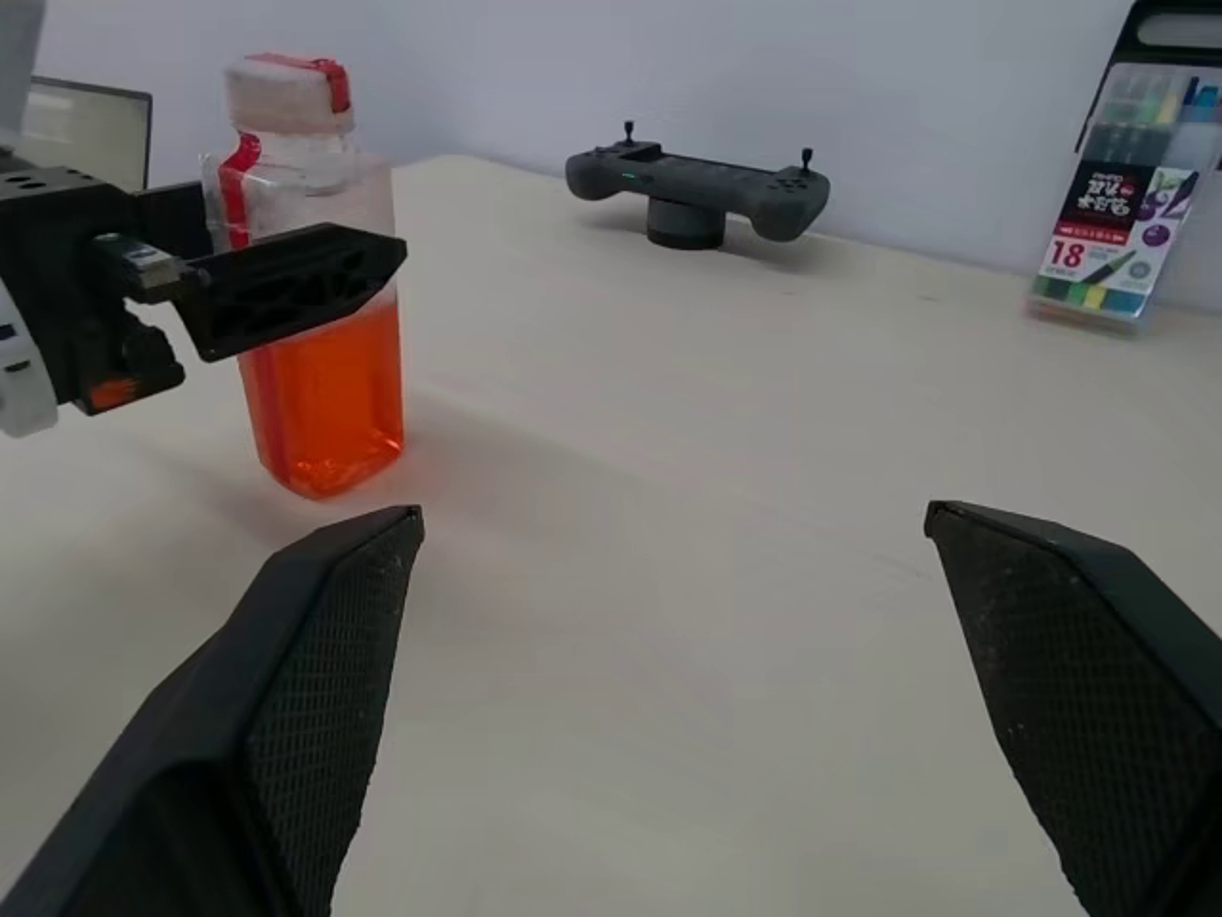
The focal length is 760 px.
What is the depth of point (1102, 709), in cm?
6.8
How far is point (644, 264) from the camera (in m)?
0.578
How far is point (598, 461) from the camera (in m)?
0.343
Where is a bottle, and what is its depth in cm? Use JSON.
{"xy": [325, 390], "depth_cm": 29.9}
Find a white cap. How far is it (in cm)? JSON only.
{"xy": [281, 94], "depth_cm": 24.1}
